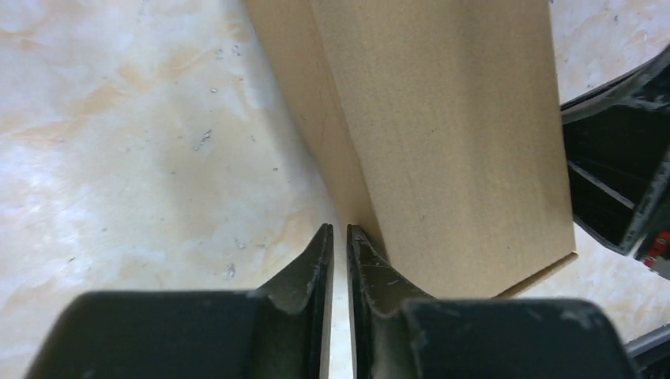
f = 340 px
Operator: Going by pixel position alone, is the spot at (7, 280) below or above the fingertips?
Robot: below
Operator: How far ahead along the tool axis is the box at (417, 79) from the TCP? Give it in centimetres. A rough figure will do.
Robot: ~2 cm
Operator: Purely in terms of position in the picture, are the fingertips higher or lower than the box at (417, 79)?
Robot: lower
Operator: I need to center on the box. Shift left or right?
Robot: right
